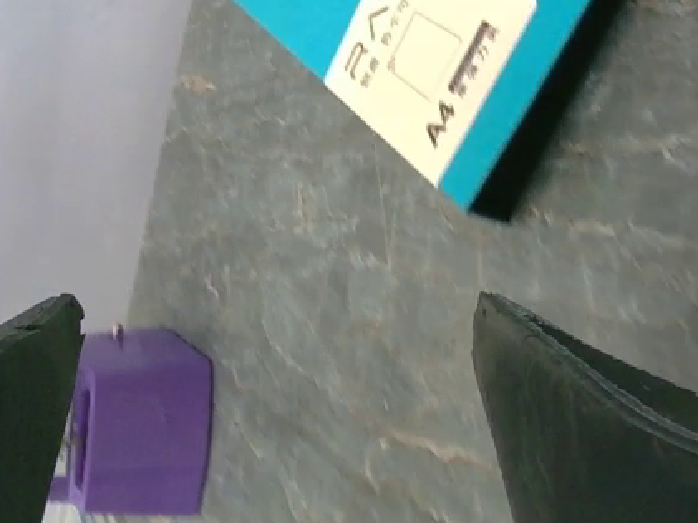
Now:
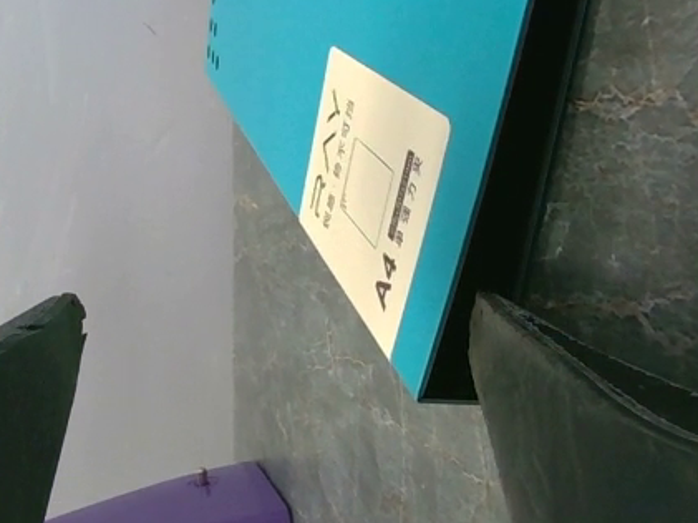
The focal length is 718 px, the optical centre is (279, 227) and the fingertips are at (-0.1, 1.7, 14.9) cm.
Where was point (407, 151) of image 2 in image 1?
[481, 23]
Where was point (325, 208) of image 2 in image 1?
[365, 69]
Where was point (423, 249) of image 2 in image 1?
[489, 98]
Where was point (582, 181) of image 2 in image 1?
[631, 58]
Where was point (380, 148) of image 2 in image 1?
[447, 20]
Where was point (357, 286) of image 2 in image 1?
[401, 130]
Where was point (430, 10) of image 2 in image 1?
out of view
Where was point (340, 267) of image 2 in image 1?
[378, 116]
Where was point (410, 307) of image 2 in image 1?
[466, 144]
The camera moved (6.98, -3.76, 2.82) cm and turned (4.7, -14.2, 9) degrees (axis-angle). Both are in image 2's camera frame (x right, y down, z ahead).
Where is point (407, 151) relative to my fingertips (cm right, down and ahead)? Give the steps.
Match in image 1: (481, 23)
Lens distortion: small
With the camera's turn undone = (481, 23) rotated by (-4.7, 14.2, -9) degrees = (649, 22)
Disparity in x = 649 - 407 = 242 px
Pixels from centre = 649 - 279 = 370 px
Depth = (focal length · move right - pixels from centre · move ahead) / disparity = (718 · 6.98 - 370 · 2.82) / 242 = (5011.64 - 1043.4) / 242 = 3968.24 / 242 = 16.4 cm
Right of the camera = (x - centre x) · depth / focal length = (407 - 279) · 16.4 / 718 = 2.9 cm
Down from the camera = (y - centre y) · depth / focal length = (151 - 227) · 16.4 / 718 = -1.7 cm
From the fingertips = (right, down, depth) - fingertips = (2.9, -1.7, 16.4) - (-0.1, 1.7, 14.9) = (3.0, -3.4, 1.5) cm
Between the fingers? no
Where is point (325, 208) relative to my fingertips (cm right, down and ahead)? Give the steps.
Match in image 1: (365, 69)
Lens distortion: small
With the camera's turn undone = (365, 69) rotated by (-4.7, 14.2, -9) degrees = (528, 96)
Disparity in x = 528 - 325 = 203 px
Pixels from centre = 528 - 279 = 249 px
Depth = (focal length · move right - pixels from centre · move ahead) / disparity = (718 · 6.98 - 249 · 2.82) / 203 = (5011.64 - 702.18) / 203 = 4309.46 / 203 = 21.2 cm
Right of the camera = (x - centre x) · depth / focal length = (325 - 279) · 21.2 / 718 = 1.4 cm
Down from the camera = (y - centre y) · depth / focal length = (208 - 227) · 21.2 / 718 = -0.6 cm
From the fingertips = (right, down, depth) - fingertips = (1.4, -0.6, 21.2) - (-0.1, 1.7, 14.9) = (1.5, -2.3, 6.3) cm
Between the fingers? no
